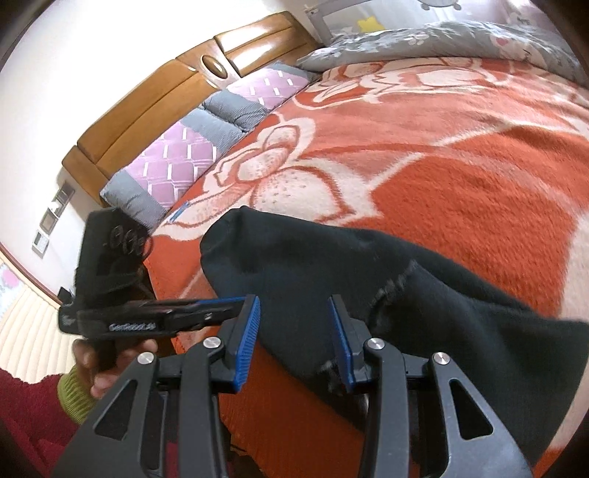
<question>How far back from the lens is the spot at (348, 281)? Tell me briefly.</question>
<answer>I'd say 20.3 centimetres.</answer>
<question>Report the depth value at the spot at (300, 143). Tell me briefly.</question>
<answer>52.1 centimetres from the camera.</answer>
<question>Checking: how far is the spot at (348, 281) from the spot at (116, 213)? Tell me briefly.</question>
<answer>That's roughly 21.9 centimetres.</answer>
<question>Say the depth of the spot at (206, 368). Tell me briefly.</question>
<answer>6.4 centimetres from the camera.</answer>
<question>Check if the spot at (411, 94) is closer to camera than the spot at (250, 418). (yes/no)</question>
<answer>no</answer>
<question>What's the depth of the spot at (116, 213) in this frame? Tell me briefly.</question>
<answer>The spot at (116, 213) sits about 15.2 centimetres away.</answer>
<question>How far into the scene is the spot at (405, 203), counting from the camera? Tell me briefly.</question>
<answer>Maybe 25.1 centimetres.</answer>
